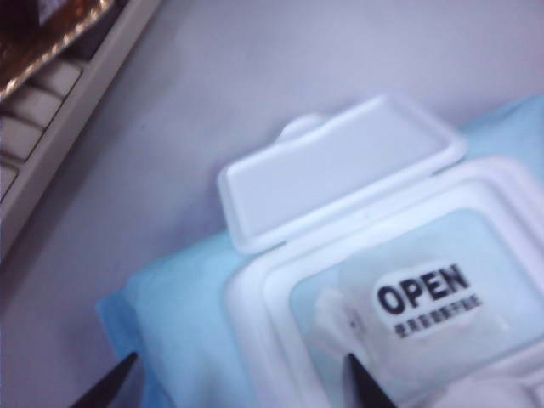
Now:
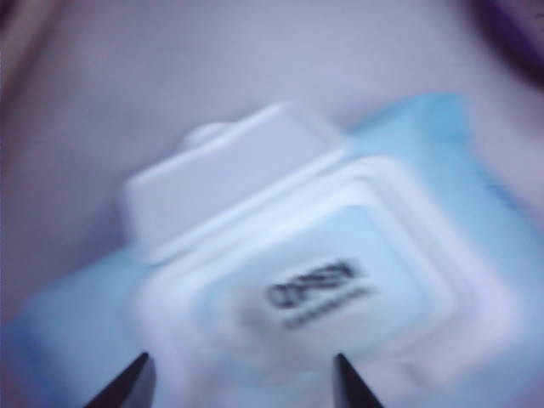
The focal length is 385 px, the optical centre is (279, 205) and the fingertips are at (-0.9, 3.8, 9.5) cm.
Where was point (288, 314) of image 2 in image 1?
[397, 318]
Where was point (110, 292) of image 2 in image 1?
[204, 278]
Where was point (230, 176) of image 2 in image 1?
[332, 168]
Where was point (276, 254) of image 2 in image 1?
[382, 255]
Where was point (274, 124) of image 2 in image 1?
[377, 117]
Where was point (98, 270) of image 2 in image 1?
[193, 255]
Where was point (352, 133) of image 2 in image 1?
[464, 131]
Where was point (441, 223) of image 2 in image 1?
out of view
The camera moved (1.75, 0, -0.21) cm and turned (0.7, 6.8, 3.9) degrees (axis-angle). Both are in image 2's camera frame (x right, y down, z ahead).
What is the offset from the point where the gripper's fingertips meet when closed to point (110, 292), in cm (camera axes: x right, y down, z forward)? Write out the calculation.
Match in image 1: (204, 278)
Lens distortion: small
Without the rotation = (204, 278) rotated by (-0.7, -6.8, -3.9) degrees = (161, 292)
Disparity in x = 161 − 110 = 51 px
Pixels from centre = 161 − 279 = -118 px
Depth = (focal length × move right − pixels from centre × move ahead) / disparity = (385 × 1.75 − (-118) × (-0.21)) / 51 = (673.75 − 24.78) / 51 = 648.97 / 51 = 12.7 cm
Right of the camera = (x − centre x) × depth / focal length = (110 − 279) × 12.7 / 385 = -5.6 cm
Down from the camera = (y − centre y) × depth / focal length = (292 − 205) × 12.7 / 385 = 2.9 cm
Offset = (right, down, depth) − fingertips = (-5.6, 2.9, 12.7) − (-0.9, 3.8, 9.5) = (-4.7, -0.9, 3.2) cm
Would the fingertips close on that exact spot? no
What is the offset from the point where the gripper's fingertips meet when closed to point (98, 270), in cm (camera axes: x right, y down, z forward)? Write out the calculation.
Match in image 1: (193, 255)
Lens distortion: small
Without the rotation = (193, 255) rotated by (-0.7, -6.8, -3.9) degrees = (147, 269)
Disparity in x = 147 − 98 = 49 px
Pixels from centre = 147 − 279 = -132 px
Depth = (focal length × move right − pixels from centre × move ahead) / disparity = (385 × 1.75 − (-132) × (-0.21)) / 49 = (673.75 − 27.72) / 49 = 646.03 / 49 = 13.2 cm
Right of the camera = (x − centre x) × depth / focal length = (98 − 279) × 13.2 / 385 = -6.2 cm
Down from the camera = (y − centre y) × depth / focal length = (270 − 205) × 13.2 / 385 = 2.2 cm
Offset = (right, down, depth) − fingertips = (-6.2, 2.2, 13.2) − (-0.9, 3.8, 9.5) = (-5.3, -1.6, 3.7) cm
Would the fingertips close on that exact spot? no
